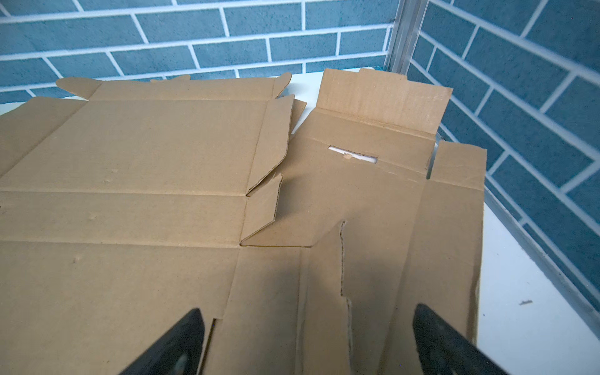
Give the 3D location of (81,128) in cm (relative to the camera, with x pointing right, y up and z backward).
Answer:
(-29.7, 8.3, -28.1)

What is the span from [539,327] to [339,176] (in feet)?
0.588

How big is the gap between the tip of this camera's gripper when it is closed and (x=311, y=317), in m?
0.046

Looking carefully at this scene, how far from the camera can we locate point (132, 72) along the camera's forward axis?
1.187 feet

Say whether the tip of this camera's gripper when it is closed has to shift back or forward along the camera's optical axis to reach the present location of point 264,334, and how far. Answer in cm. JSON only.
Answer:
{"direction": "forward", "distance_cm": 4.6}

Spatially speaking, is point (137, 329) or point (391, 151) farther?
point (391, 151)

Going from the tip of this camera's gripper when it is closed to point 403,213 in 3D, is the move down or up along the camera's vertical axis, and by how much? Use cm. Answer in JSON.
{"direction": "up", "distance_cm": 3.5}

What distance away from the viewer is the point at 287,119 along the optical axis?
10.41 inches

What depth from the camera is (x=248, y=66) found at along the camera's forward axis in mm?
386

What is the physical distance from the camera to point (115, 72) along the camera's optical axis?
0.358 m

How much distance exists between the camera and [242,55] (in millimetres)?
371

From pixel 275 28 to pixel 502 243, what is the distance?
1.337 feet

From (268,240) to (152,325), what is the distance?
9.4cm

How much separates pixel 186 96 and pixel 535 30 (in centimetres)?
42.3

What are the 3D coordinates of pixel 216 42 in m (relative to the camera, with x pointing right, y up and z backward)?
(-0.148, 0.238, -0.351)

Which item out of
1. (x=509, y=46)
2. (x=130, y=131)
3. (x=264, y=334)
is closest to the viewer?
(x=264, y=334)

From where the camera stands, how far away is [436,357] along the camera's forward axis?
0.250 ft

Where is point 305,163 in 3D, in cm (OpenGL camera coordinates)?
(0.1, 3.3, -23.6)

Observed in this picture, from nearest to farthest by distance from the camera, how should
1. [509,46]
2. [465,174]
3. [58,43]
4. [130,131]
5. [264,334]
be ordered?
1. [264,334]
2. [465,174]
3. [509,46]
4. [130,131]
5. [58,43]

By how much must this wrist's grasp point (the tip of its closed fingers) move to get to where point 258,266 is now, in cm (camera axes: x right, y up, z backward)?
(-3.5, -0.2, -7.3)

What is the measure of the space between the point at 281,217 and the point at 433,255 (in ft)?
0.425

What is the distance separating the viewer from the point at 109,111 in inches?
11.99

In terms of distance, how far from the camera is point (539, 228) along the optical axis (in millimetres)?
226

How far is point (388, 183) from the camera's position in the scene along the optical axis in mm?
219

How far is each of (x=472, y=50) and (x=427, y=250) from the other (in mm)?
269

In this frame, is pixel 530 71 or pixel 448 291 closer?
pixel 448 291
